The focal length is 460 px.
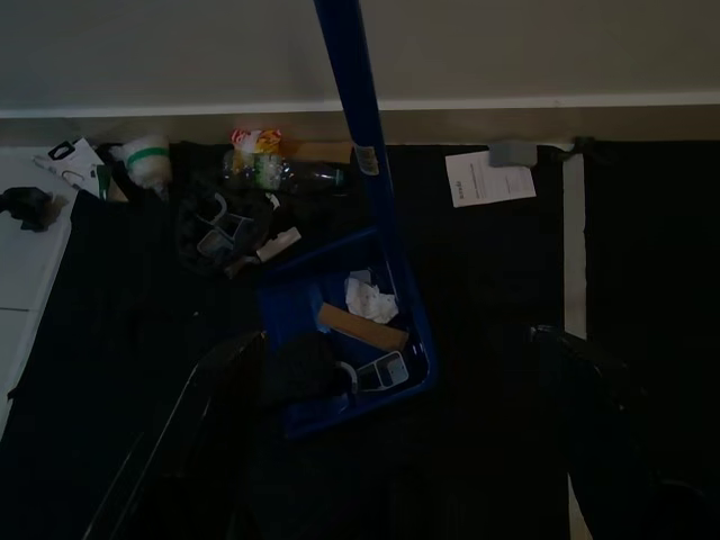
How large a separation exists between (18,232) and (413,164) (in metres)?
0.77

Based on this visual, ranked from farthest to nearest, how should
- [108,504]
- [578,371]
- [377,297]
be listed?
[377,297] → [578,371] → [108,504]

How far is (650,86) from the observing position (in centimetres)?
61.2

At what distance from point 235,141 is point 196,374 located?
2.511 feet

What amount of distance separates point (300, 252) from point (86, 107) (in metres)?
0.47

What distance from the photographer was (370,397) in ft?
2.11

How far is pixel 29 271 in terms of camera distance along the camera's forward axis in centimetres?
85.1

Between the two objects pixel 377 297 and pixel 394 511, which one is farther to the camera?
pixel 377 297

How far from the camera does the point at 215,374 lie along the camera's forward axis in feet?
0.27

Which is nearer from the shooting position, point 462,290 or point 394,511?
point 394,511

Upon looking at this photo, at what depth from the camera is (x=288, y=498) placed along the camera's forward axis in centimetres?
64.4

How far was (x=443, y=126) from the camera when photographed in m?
0.72

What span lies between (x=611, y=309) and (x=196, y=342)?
631mm

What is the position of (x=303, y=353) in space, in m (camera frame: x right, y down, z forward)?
(-0.080, 0.125, 0.668)

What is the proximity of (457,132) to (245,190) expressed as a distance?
0.36 m

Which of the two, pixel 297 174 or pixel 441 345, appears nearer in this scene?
pixel 441 345

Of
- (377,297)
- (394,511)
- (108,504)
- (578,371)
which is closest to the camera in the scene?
(108,504)

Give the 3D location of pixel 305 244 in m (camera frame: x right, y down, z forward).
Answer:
(-0.087, -0.039, 0.755)

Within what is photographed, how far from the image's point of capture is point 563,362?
9.4 centimetres

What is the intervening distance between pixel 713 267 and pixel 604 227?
149mm

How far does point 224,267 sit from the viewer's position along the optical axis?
0.75 meters

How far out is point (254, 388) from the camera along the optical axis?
0.329 ft

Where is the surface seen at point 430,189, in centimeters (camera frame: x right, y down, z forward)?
(11.8, -12.9, 74.6)
